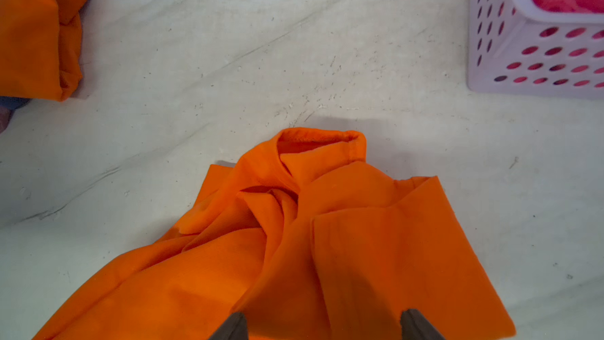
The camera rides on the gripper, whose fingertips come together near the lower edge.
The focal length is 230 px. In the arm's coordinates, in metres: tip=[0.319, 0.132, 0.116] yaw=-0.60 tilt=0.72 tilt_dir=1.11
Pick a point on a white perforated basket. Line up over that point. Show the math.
White perforated basket: pixel (565, 57)
Spot straight below the gripper: (337, 289)
Gap right in the image ≈ 0.160 m
Gap up in the image ≈ 0.149 m
Image right, in the arm's axes = (cos(yaw), sin(yaw)) = (cos(-0.60), sin(-0.60)) = (0.825, -0.565)
Image up, in the arm's axes = (-sin(yaw), cos(yaw)) = (0.565, 0.825)
Move = gap right · image right + gap up · image up = 0.160 · (0.825, -0.565) + 0.149 · (0.565, 0.825) = (0.216, 0.033) m
New position = tip + move = (0.319, 0.132) + (0.216, 0.033) = (0.535, 0.165) m
Length of the move = √(0.216² + 0.033²) = 0.219 m
Already lined up (within 0.02 m)? 0.219 ≥ 0.02, so no
